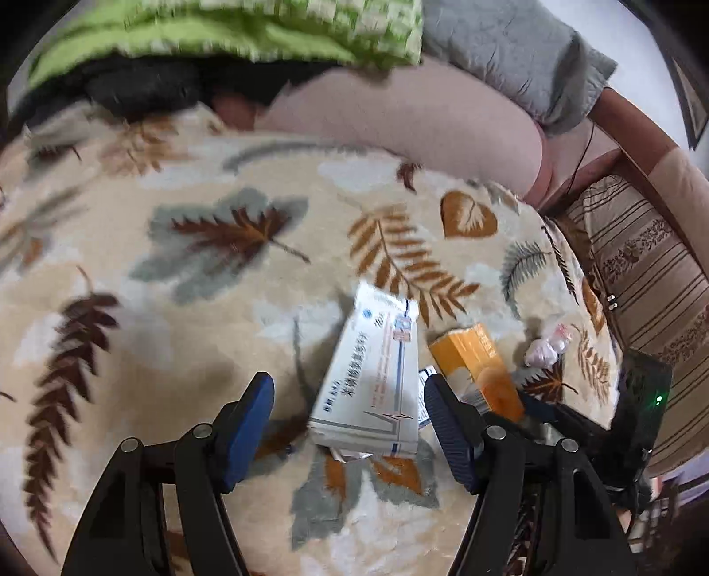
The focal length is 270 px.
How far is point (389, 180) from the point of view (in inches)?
13.46

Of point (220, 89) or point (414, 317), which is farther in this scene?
point (220, 89)

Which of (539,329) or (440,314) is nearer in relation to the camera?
(440,314)

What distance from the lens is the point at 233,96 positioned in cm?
29.9

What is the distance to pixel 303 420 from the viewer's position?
0.523 ft

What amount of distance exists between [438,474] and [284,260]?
207mm

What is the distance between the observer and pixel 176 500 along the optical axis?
10.3 cm

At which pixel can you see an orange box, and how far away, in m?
(477, 367), 0.200 m

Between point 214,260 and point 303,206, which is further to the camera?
point 303,206

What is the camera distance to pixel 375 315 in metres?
0.185

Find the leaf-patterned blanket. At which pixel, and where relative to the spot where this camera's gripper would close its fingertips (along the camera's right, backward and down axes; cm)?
(177, 247), offset (-14.2, -5.7, -8.2)

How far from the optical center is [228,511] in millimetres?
112

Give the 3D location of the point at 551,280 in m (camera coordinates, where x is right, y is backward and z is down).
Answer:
(0.338, -0.365, -0.043)

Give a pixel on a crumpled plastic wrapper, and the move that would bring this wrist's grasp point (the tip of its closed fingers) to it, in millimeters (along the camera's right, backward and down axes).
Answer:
(547, 348), offset (219, -110, 13)

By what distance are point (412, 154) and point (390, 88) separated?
128mm

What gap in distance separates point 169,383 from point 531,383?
0.336 metres

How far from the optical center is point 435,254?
0.949 feet

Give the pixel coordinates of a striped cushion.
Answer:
(642, 275)

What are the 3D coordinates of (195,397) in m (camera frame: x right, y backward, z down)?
(-0.095, -0.142, 0.057)

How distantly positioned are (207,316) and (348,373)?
106 mm

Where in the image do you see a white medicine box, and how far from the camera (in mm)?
(370,377), 147 mm

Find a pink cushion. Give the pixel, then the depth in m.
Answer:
(399,119), 0.367 m

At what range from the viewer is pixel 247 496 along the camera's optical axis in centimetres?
12.2
